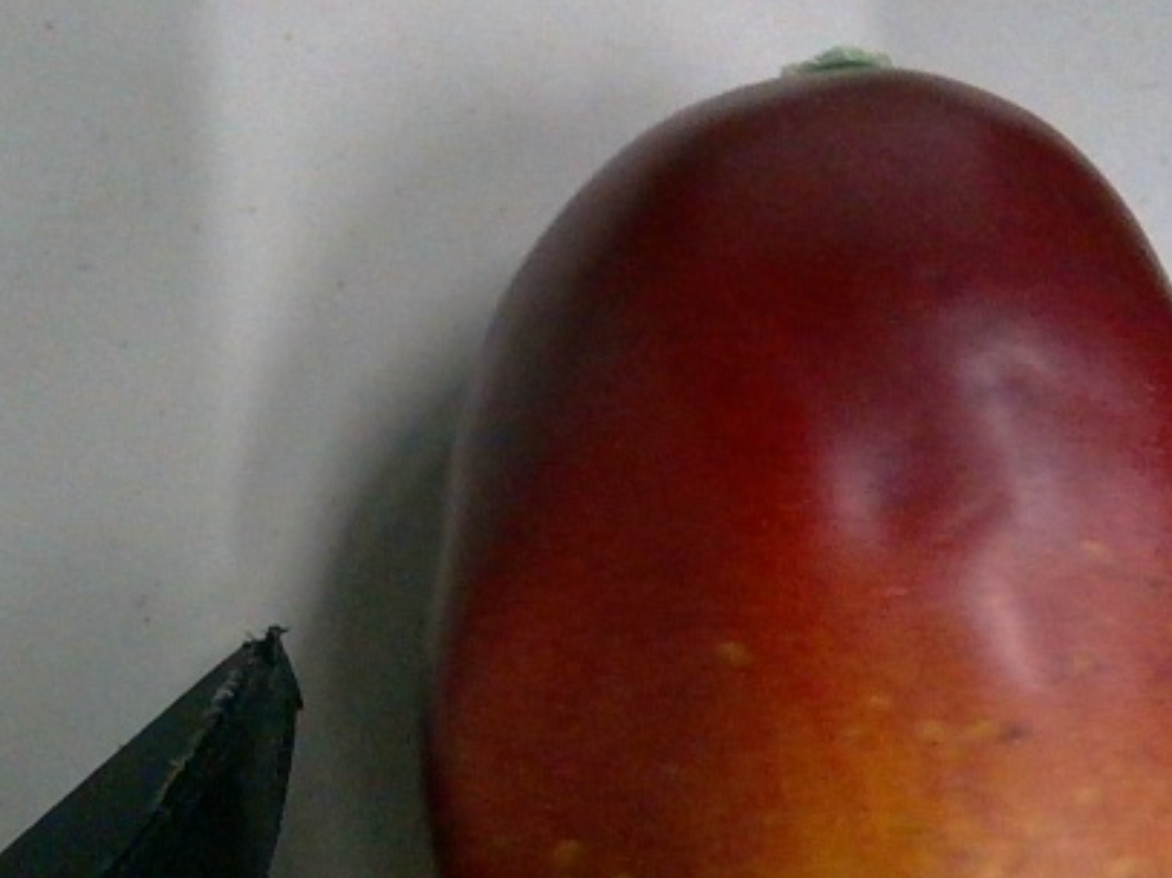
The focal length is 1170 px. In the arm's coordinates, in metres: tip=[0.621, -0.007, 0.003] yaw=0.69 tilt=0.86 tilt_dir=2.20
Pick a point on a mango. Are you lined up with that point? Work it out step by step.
Mango: at (887, 596)
Spot straight below the gripper: (753, 652)
Gap right in the picture ~ 0.002 m
Gap up in the picture ~ -0.001 m
Picture right, in the arm's axes = (cos(yaw), sin(yaw)) = (cos(0.69), sin(0.69)) = (0.771, 0.637)
Picture up, in the arm's axes = (-sin(yaw), cos(yaw)) = (-0.637, 0.771)
Move = gap right * picture right + gap up * picture up = 0.002 * (0.771, 0.637) + (-0.001) * (-0.637, 0.771) = (0.002, 0.001) m
New position = tip + move = (0.621, -0.007) + (0.002, 0.001) = (0.623, -0.006) m
Distance to move = sqrt(0.002**2 + 0.001**2) = 0.002 m
Lined up (within 0.02 m)? 0.002 < 0.02, so yes
